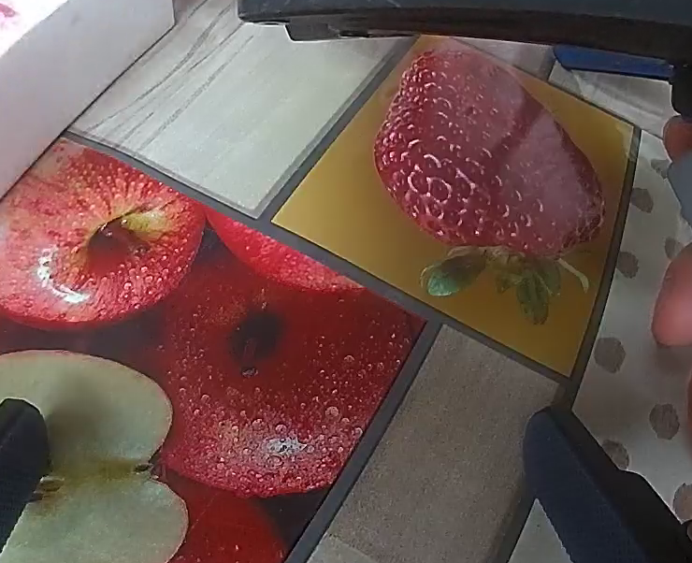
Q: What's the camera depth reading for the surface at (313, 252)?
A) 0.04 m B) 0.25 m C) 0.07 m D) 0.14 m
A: D
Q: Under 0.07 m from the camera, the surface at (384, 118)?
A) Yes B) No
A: B
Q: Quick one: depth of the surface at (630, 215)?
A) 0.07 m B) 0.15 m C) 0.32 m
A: B
